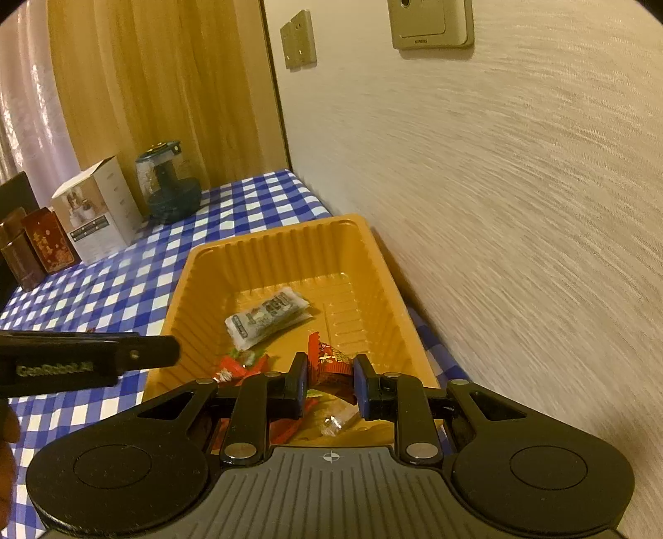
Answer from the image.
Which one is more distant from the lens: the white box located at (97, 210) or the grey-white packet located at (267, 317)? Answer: white box
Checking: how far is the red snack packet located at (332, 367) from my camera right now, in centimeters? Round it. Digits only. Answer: 14
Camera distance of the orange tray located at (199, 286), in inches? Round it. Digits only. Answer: 13
